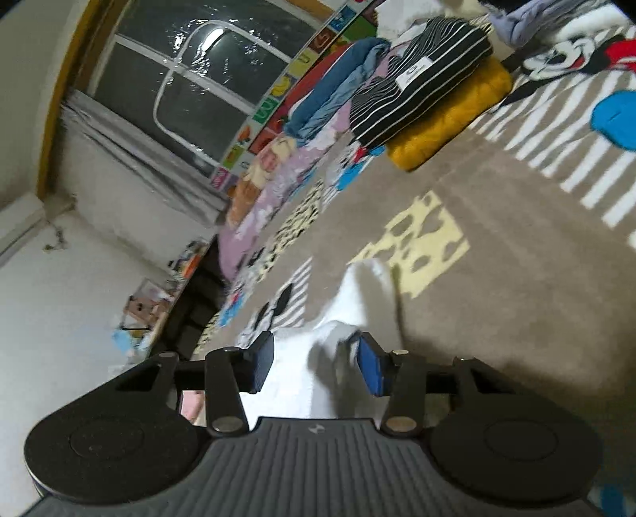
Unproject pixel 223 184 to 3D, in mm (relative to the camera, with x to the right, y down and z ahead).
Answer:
(-565, -529, 1741)

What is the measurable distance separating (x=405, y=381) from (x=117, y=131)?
2.136 metres

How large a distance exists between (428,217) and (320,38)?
1.471m

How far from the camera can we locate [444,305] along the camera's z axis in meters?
0.184

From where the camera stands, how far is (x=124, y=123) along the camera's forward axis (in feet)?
4.892

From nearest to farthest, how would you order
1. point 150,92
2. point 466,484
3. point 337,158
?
1. point 466,484
2. point 337,158
3. point 150,92

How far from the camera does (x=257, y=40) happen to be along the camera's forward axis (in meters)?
1.241

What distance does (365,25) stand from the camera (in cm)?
111.0

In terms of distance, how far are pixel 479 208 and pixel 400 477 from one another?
20.9cm

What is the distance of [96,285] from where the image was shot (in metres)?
1.740

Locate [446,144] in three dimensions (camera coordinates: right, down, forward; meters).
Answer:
(0.149, -0.141, 0.290)

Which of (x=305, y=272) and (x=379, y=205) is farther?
(x=305, y=272)

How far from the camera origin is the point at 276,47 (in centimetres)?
126.8

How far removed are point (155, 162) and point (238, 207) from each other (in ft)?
2.361

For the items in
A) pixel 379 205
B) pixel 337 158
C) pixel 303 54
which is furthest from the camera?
pixel 303 54

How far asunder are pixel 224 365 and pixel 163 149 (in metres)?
1.952

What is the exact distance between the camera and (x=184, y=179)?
1.657 meters

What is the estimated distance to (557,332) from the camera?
0.102 meters

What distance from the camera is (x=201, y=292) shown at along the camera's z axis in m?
2.263

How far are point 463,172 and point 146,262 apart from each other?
2.460 meters

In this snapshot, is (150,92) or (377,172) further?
(150,92)

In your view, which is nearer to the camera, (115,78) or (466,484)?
(466,484)

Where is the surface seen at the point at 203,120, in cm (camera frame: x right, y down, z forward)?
(-66.7, -89.9, 154.4)
